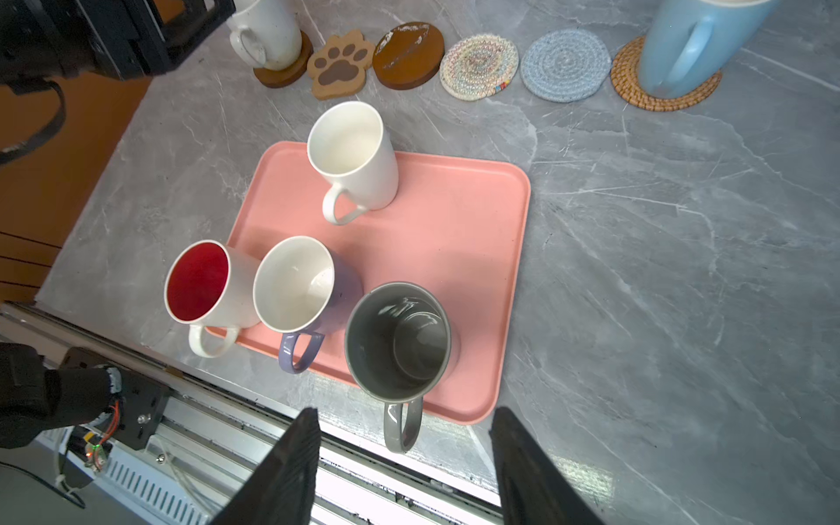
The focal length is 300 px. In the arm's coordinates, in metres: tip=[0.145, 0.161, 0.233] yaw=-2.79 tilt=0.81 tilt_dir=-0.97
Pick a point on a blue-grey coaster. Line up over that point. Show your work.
Blue-grey coaster: pixel (567, 62)
Where the gripper would land: (461, 375)
Offset right in the image ≈ 0.152 m
Offset up in the image ≈ 0.348 m
Image right, in the arm's axes = (cos(yaw), sin(yaw)) = (cos(-2.79), sin(-2.79)) = (-0.939, -0.344)
Image up, in the arm's axes = (-sin(yaw), cos(yaw)) = (0.344, -0.939)
Move = offset right * image right + offset up * image up = 0.152 * (-0.939, -0.344) + 0.348 * (0.344, -0.939) = (-0.023, -0.379) m
Target = tip + move = (0.145, 0.161) + (-0.023, -0.379) = (0.122, -0.218) m
Length of the move = sqrt((-0.023)^2 + (-0.379)^2) = 0.380 m
Lined up before moving (within 0.02 m)? 0.380 >= 0.02, so no
